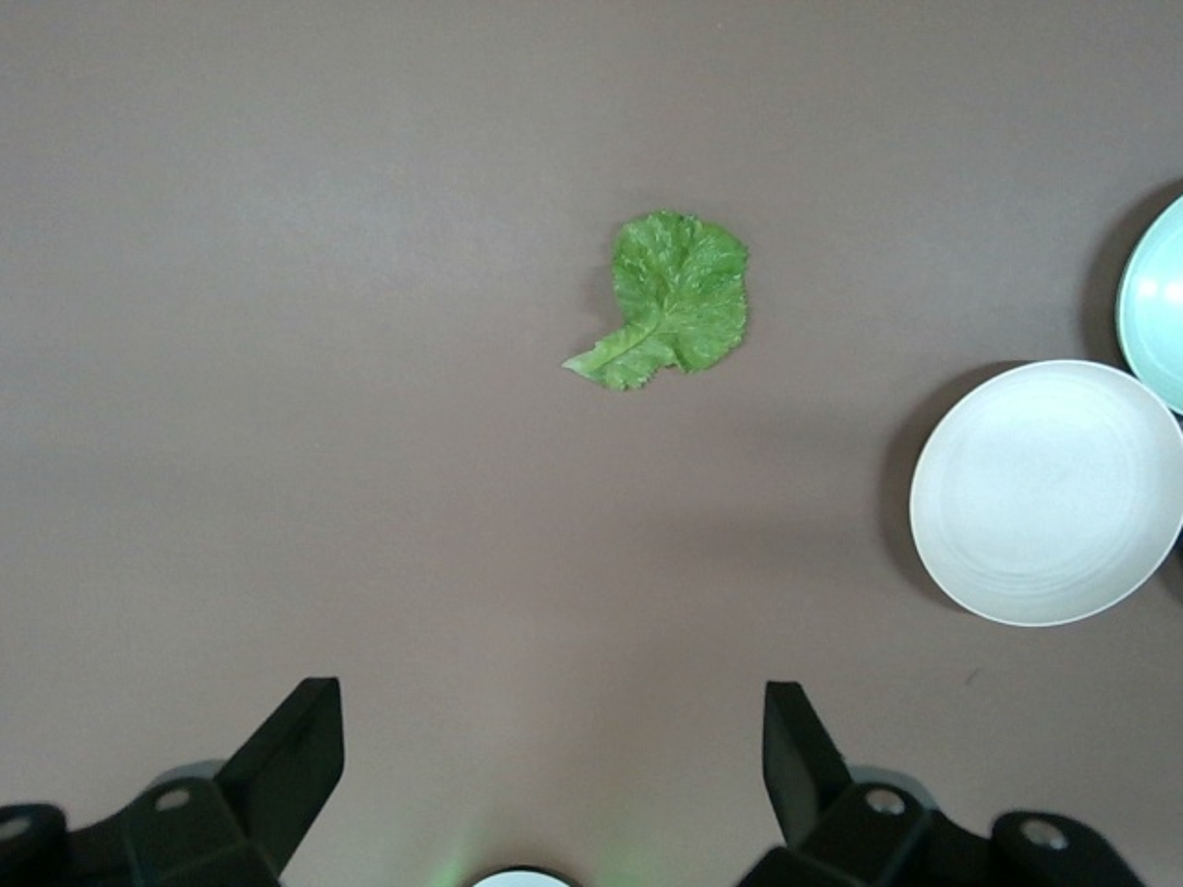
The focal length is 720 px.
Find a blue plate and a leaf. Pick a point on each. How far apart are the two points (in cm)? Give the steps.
Blue plate: at (1152, 281), depth ≈ 56.2 cm
Leaf: at (679, 267), depth ≈ 57.7 cm
Difference across the image ≈ 37.4 cm
Depth difference = 57.7 - 56.2 = 1.5 cm
Distance = √(difference across the image² + depth difference²) = √(37.4² + 1.5²) = 37.4 cm
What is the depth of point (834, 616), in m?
0.635
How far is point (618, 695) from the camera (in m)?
0.656
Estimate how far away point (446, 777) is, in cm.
67.7
